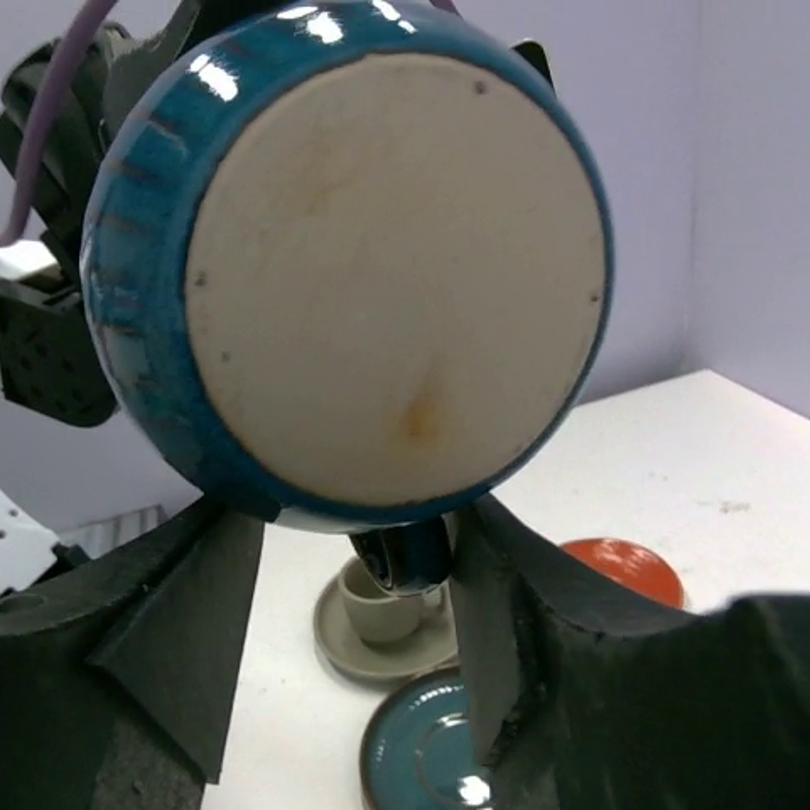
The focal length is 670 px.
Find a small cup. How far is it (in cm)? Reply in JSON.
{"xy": [382, 620], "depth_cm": 50.4}
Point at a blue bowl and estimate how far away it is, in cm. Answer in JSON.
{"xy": [238, 412], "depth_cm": 8.6}
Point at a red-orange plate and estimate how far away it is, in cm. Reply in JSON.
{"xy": [628, 564], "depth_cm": 55.1}
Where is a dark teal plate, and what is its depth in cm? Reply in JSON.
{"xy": [419, 766], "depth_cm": 43.3}
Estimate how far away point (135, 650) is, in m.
0.073
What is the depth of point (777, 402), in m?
0.766
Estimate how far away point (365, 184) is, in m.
0.082
